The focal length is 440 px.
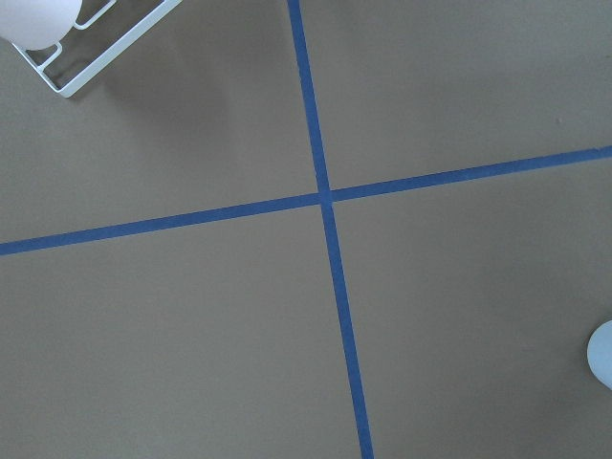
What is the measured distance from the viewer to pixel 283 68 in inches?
14.89

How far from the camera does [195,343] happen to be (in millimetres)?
371

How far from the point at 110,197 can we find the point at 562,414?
419 millimetres

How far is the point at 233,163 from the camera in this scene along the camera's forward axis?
0.376 meters

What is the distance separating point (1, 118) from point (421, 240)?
0.371 metres

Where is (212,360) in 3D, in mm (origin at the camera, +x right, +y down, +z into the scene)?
(-78, 106, 370)

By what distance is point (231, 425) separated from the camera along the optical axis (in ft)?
1.209

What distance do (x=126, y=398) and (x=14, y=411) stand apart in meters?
0.095

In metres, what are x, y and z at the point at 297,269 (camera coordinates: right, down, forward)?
(-0.007, 0.031, 0.372)

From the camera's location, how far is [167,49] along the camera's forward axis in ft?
1.244

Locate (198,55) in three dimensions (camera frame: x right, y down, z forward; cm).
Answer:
(-9.2, -15.0, 37.9)

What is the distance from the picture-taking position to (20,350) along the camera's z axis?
371 millimetres

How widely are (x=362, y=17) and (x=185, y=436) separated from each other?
382 mm

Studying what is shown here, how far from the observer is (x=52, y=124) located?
1.238ft

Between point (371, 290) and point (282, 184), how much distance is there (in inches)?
4.58

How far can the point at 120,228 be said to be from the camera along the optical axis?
1.227 ft

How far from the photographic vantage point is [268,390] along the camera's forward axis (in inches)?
14.54

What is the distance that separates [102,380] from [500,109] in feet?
1.325
